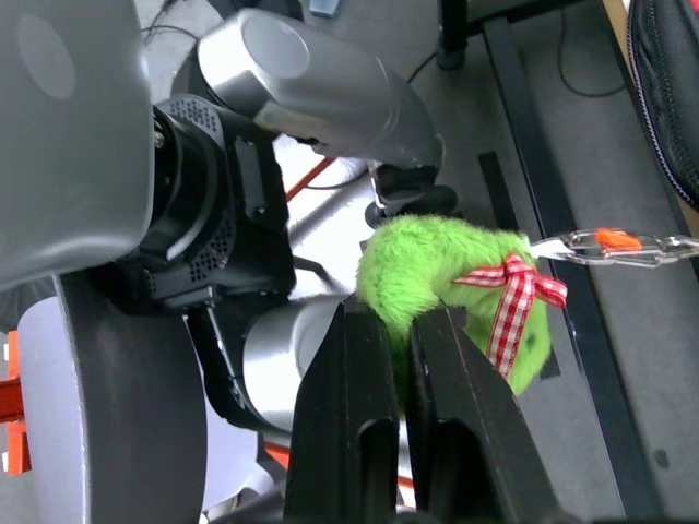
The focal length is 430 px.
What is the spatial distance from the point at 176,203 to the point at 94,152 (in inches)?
2.12

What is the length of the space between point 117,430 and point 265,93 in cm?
22.1

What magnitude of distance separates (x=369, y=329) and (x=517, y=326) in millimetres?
42

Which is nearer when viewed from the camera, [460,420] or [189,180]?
[460,420]

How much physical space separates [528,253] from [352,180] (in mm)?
967

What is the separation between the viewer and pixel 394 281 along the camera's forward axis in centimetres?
8.6

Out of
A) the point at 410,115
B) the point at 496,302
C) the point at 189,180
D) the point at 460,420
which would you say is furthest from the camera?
the point at 410,115

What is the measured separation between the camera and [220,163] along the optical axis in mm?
197

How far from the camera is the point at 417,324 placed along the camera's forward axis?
7.9 cm

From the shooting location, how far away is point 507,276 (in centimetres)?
10.3

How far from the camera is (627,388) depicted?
2.620 ft

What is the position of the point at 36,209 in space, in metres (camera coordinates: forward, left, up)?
(0.112, 0.080, 0.014)

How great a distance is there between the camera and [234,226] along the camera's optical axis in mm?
195

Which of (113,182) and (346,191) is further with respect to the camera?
(346,191)

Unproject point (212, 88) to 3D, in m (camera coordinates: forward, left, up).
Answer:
(0.287, 0.088, 0.115)

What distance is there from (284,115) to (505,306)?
0.258m

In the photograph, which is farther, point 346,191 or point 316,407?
point 346,191

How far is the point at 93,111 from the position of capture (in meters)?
0.122

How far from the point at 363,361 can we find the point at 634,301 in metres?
0.927

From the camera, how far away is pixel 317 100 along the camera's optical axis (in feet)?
1.069

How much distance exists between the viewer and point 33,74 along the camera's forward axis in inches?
4.37

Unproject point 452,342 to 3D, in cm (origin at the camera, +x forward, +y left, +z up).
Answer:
(7.6, -1.9, -1.4)

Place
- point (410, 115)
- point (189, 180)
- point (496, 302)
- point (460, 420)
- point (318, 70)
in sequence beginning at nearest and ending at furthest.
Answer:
point (460, 420) < point (496, 302) < point (189, 180) < point (318, 70) < point (410, 115)
